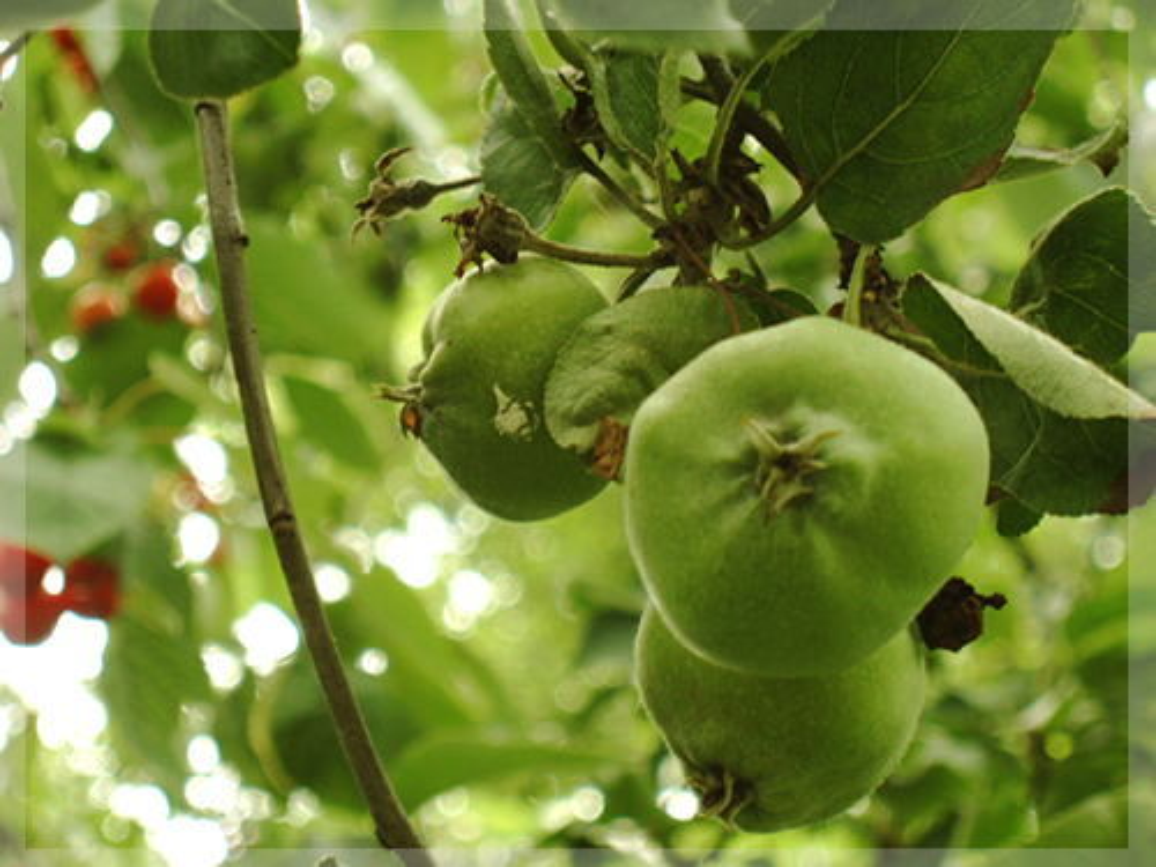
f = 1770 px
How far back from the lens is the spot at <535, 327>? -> The depth of the spot at <535, 327> is 29.6 centimetres.
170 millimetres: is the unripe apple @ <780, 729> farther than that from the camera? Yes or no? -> yes
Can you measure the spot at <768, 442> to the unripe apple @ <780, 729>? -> The Euclidean distance from the spot at <768, 442> to the unripe apple @ <780, 729> measures 5.6 centimetres.
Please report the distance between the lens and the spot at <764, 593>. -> Seen from the camera, the spot at <764, 593> lies at a depth of 23.3 centimetres.
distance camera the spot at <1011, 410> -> The camera is separated from the spot at <1011, 410> by 27.7 centimetres.
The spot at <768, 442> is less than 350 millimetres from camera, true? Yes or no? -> yes
